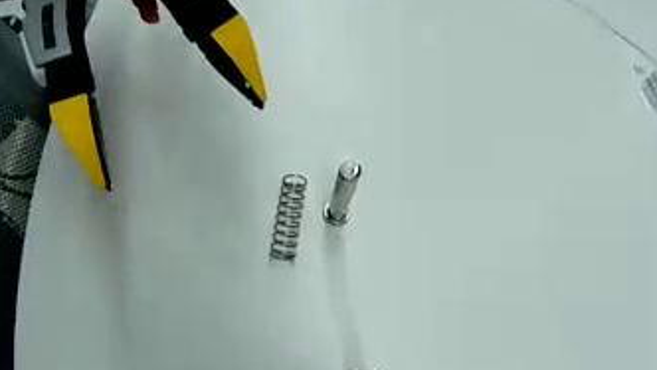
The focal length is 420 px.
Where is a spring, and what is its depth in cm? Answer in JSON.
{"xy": [291, 202], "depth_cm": 25.5}
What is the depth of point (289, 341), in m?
0.22
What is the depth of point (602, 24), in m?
0.43
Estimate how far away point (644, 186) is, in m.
0.32
